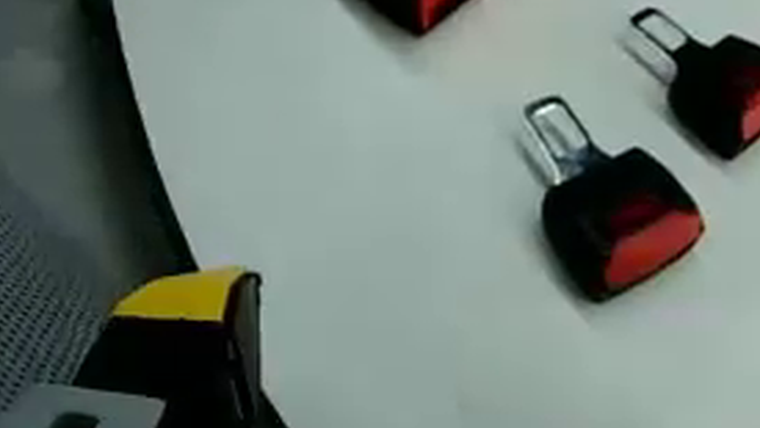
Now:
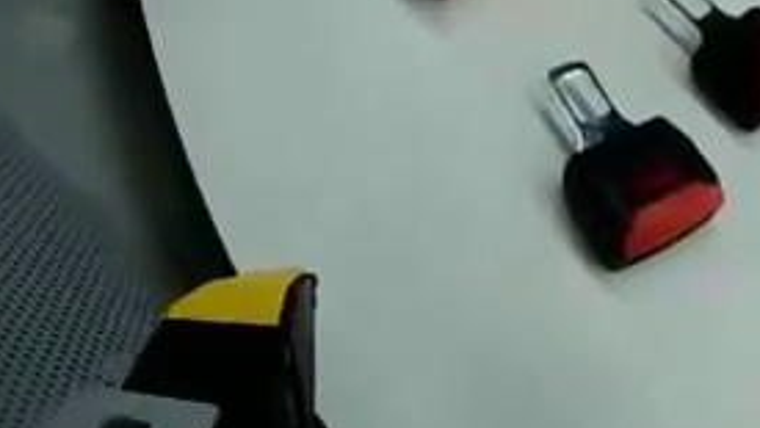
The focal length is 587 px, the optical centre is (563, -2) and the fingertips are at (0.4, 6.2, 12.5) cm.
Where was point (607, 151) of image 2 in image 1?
[585, 184]
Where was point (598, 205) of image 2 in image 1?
[577, 238]
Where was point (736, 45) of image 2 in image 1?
[712, 74]
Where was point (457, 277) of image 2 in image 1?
[438, 312]
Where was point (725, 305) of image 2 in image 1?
[711, 331]
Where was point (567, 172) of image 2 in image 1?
[546, 206]
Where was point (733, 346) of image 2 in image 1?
[722, 371]
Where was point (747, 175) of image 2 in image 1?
[727, 203]
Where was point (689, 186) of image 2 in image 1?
[668, 216]
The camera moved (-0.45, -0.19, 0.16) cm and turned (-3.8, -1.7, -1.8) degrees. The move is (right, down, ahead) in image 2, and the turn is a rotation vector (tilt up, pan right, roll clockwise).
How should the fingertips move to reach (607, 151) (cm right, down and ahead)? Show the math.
In image 1: (585, 184)
Lens distortion: too large to triangulate
Estimated depth ≈ 22.2 cm
Right of the camera ≈ 1.7 cm
Down from the camera ≈ 6.0 cm
Offset = (right, down, depth) - fingertips = (1.7, 6.0, 22.2) - (0.4, 6.2, 12.5) = (1.3, -0.2, 9.7) cm
If I closed now, would that point be between the fingertips? no
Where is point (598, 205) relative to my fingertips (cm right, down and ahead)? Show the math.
In image 1: (577, 238)
Lens distortion: too large to triangulate
Estimated depth ≈ 21.0 cm
Right of the camera ≈ 1.3 cm
Down from the camera ≈ 7.8 cm
Offset = (right, down, depth) - fingertips = (1.3, 7.8, 21.0) - (0.4, 6.2, 12.5) = (0.9, 1.6, 8.5) cm
If I closed now, would that point be between the fingertips? no
